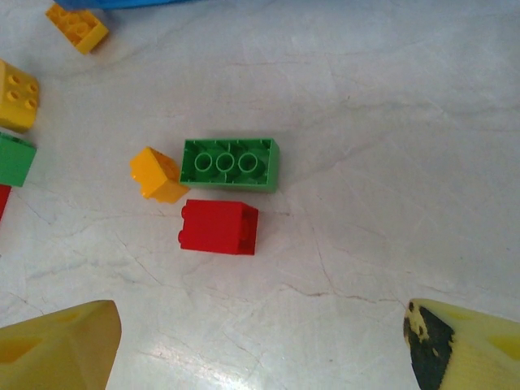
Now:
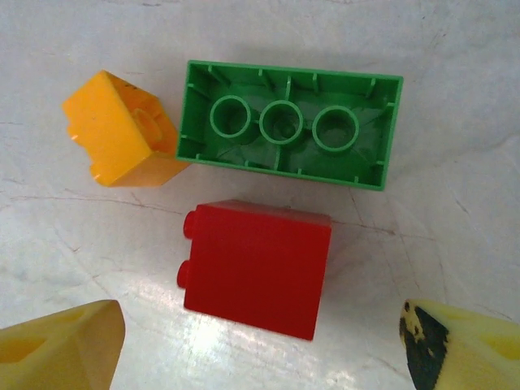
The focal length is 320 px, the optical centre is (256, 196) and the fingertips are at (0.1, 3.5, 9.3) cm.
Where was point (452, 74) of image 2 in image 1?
[308, 136]
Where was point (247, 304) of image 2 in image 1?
[208, 241]
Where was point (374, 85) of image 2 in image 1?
[262, 142]
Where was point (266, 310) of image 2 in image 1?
[216, 243]
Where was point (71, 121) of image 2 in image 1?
[132, 169]
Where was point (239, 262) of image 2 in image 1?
[205, 223]
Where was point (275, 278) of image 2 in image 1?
[220, 227]
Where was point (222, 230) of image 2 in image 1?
[197, 210]
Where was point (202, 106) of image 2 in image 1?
[192, 159]
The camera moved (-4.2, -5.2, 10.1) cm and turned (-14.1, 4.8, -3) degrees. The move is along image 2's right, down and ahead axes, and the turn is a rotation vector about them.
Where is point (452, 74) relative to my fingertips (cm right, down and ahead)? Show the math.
Match in image 1: (308, 136)
Lens distortion: small
Corrected for the turn = (308, 136) rotated by (14.1, -4.8, 3) degrees = (289, 52)
Disparity in x = 289 - 452 = -163 px
Pixels from centre = 289 - 256 = 33 px
Depth = (focal length * move right - pixels from centre * move ahead) / disparity = (320 * (-4.2) - 33 * 10.1) / (-163) = (-1344 - 333.3) / (-163) = -1677.3 / (-163) = 10.3 cm
Right of the camera = (x - centre x) * depth / focal length = (452 - 256) * 10.3 / 320 = 6.3 cm
Down from the camera = (y - centre y) * depth / focal length = (74 - 196) * 10.3 / 320 = -3.9 cm
From the fingertips = (right, down, depth) - fingertips = (6.3, -3.9, 10.3) - (0.1, 3.5, 9.3) = (6.2, -7.4, 1.0) cm
Between the fingers? no
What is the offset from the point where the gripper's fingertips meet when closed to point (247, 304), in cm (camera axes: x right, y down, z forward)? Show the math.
Match in image 1: (208, 241)
Lens distortion: small
Corrected for the turn = (208, 241) rotated by (14.1, -4.8, 3) degrees = (180, 159)
Disparity in y = 159 - 304 = -145 px
Pixels from centre = 159 - 196 = -37 px
Depth = (focal length * move down - pixels from centre * move ahead) / disparity = (320 * (-5.2) - (-37) * 10.1) / (-145) = (-1664 - (-373.7)) / (-145) = -1290.3 / (-145) = 8.9 cm
Right of the camera = (x - centre x) * depth / focal length = (247 - 256) * 8.9 / 320 = -0.3 cm
Down from the camera = (y - centre y) * depth / focal length = (304 - 196) * 8.9 / 320 = 3.0 cm
From the fingertips = (right, down, depth) - fingertips = (-0.3, 3.0, 8.9) - (0.1, 3.5, 9.3) = (-0.4, -0.5, -0.4) cm
Between the fingers? yes
